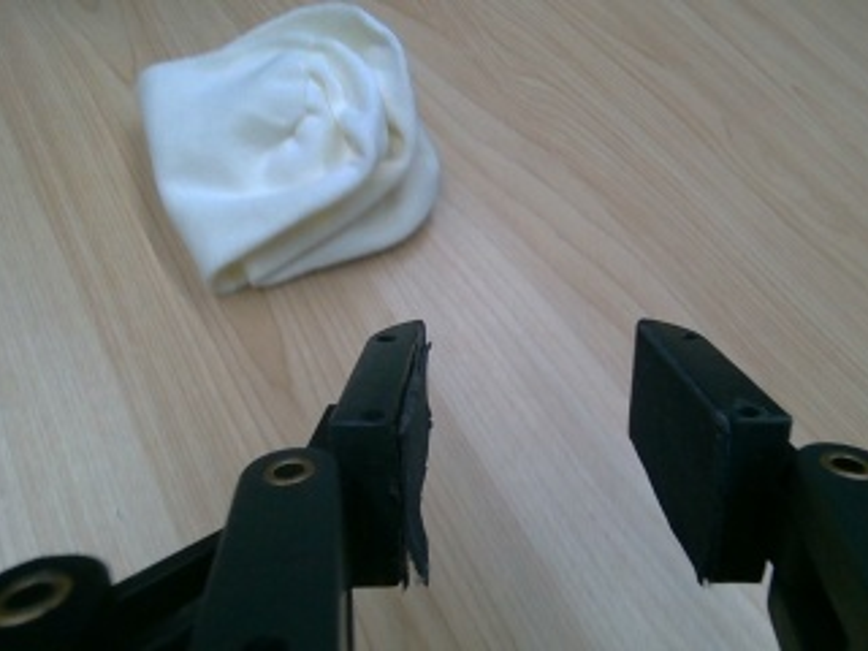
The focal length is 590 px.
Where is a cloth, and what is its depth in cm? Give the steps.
Position in the image: (297, 164)
Opposite edges: (158, 187), (414, 105)
Span in the image = √((414 − 158)² + (187 − 105)²) = 269 px
Physical span ≈ 8.4 cm
Distance from the camera = focal length × physical span ÷ span in the image = 590 × 8.4 ÷ 269 = 18.4 cm
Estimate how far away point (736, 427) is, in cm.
6.9
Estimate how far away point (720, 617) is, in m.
0.159
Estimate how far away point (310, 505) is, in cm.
6.3
